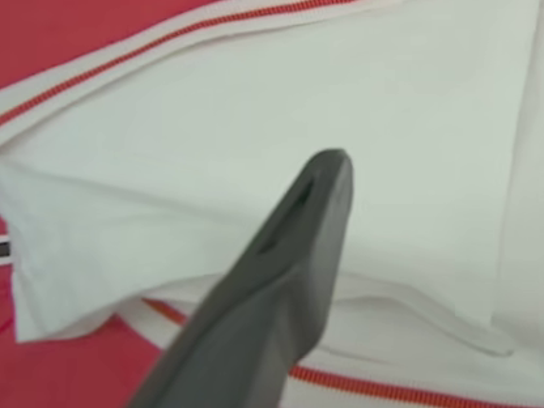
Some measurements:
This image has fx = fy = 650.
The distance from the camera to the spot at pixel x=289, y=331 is 8 centimeters.
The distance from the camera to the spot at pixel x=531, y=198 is 15 centimeters.
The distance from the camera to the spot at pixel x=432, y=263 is 15 centimeters.
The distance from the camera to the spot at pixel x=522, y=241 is 14 centimeters.
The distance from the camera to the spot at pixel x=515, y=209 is 15 centimeters.
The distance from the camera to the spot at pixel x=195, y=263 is 16 centimeters.
